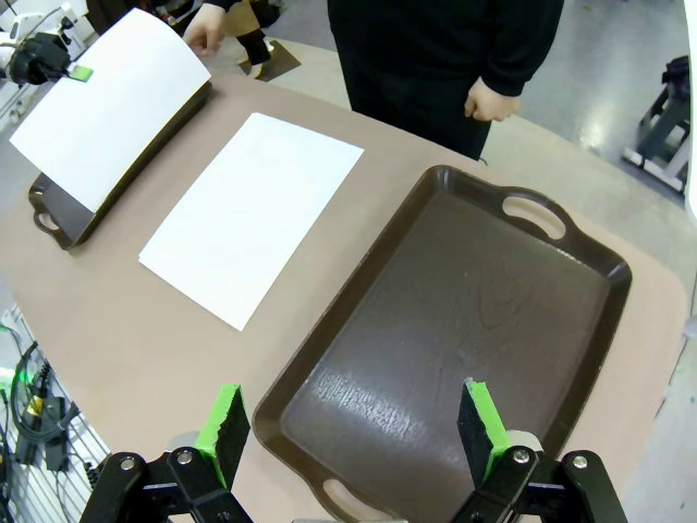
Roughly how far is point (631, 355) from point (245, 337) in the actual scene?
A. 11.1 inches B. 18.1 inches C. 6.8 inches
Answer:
B.
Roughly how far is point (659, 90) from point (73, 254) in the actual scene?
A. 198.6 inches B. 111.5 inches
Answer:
B.
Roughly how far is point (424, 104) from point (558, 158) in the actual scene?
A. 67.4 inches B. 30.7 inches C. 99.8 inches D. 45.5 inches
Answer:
D.
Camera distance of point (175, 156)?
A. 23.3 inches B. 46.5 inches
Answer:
A.
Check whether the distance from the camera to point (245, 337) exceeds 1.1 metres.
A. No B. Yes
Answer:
A.
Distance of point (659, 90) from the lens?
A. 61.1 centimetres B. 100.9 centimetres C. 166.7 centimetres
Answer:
C.
